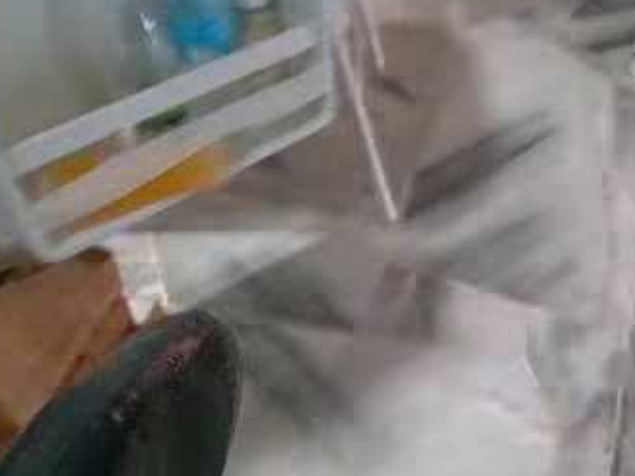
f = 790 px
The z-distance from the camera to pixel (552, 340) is 99.7 cm.
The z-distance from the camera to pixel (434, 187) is 121.7 cm.
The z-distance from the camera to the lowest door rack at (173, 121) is 79.6 cm.
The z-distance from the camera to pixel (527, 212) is 116.9 cm.
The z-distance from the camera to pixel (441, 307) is 104.9 cm.
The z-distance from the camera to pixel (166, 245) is 113.1 cm.
